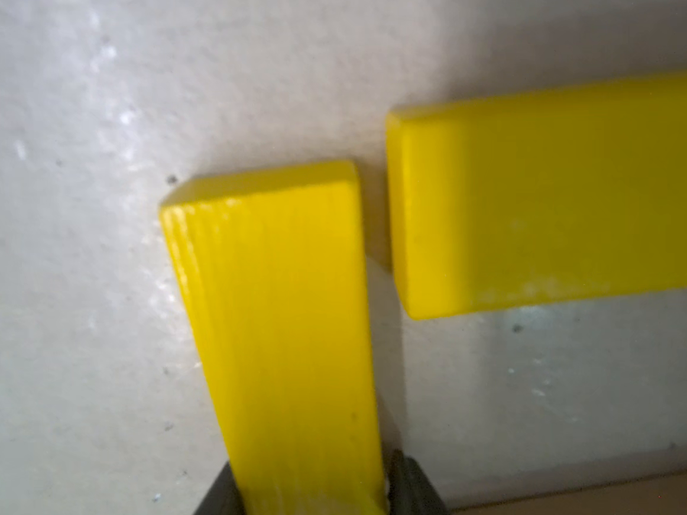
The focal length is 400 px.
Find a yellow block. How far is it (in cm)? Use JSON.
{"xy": [262, 231], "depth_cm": 6.1}
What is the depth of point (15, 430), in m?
0.093
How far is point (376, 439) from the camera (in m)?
0.078
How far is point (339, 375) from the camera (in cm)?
7.1
